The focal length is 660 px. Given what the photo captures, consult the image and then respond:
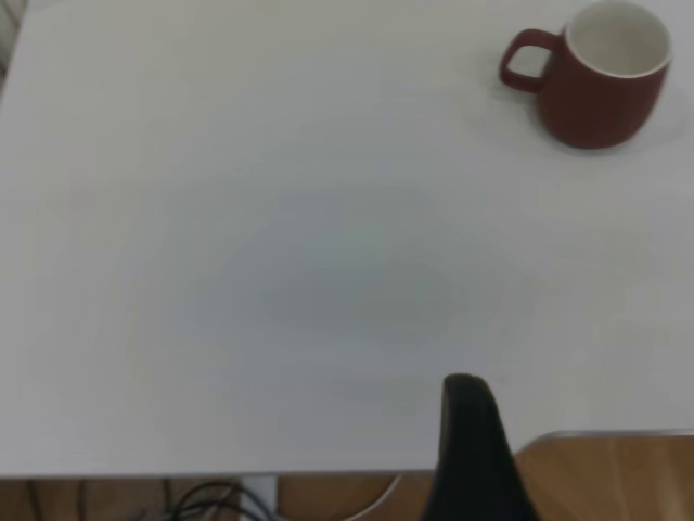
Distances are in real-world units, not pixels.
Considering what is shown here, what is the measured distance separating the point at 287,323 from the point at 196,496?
101.1 cm

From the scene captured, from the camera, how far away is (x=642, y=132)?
1.872ft

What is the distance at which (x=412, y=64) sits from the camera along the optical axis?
0.614m

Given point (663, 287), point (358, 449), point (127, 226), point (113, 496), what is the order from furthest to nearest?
point (113, 496) → point (127, 226) → point (663, 287) → point (358, 449)

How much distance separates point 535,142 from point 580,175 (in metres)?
0.048

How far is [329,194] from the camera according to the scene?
55.8 cm

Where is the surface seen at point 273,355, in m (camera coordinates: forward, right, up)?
(0.500, -0.061, -0.066)

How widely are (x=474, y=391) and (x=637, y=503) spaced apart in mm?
1343

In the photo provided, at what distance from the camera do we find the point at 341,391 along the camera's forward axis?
1.595 ft

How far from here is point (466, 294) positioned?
0.514m

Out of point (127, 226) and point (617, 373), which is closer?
point (617, 373)

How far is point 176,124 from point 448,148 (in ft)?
0.795

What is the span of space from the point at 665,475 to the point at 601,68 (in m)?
1.033

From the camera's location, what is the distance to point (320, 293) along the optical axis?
520 mm

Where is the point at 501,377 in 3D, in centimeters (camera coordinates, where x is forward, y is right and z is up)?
(48.5, 10.7, -7.9)

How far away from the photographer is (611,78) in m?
0.483

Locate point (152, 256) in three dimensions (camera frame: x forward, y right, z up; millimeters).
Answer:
(540, -164, 9)

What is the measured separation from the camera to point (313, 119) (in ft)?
1.942

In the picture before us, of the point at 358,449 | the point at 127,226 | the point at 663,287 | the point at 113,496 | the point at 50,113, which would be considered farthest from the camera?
the point at 113,496

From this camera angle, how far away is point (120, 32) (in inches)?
25.43

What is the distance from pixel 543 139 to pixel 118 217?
0.365 metres

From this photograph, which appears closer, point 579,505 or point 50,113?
point 50,113

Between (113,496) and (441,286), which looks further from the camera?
(113,496)
